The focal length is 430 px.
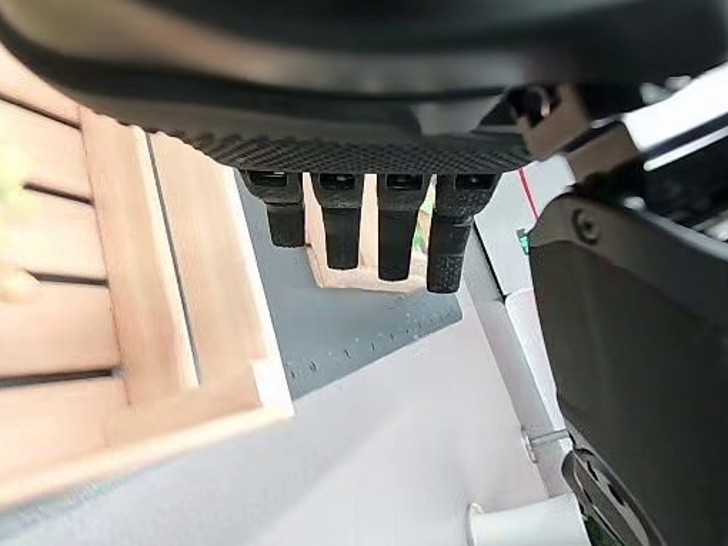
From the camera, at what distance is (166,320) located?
269mm

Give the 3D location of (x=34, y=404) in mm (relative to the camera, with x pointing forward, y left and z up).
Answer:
(236, 184, -74)

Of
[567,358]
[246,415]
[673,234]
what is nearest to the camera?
[673,234]

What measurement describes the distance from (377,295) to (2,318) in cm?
58.7

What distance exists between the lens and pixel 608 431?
0.242 ft

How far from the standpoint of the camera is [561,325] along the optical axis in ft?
0.249

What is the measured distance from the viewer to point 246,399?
0.220 m

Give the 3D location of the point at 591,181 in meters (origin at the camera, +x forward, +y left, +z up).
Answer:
(0.063, -0.032, 0.013)

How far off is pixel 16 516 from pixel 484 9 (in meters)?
0.323

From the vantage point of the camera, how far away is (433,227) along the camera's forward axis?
16.3 cm

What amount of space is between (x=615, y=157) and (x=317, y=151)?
0.047 m

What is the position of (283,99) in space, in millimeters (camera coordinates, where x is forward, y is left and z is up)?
(55, 10, 21)

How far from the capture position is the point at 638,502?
2.84 inches

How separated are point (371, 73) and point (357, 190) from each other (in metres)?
0.085

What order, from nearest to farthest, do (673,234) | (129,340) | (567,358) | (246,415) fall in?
(673,234), (567,358), (246,415), (129,340)

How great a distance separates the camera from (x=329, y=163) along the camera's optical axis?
0.085 meters

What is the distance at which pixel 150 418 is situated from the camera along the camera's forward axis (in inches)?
9.54

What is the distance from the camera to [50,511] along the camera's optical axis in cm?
25.0

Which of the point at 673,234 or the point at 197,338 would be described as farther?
the point at 197,338

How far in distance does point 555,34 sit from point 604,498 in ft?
0.274

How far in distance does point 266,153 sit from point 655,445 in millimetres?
81

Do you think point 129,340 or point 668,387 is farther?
point 129,340
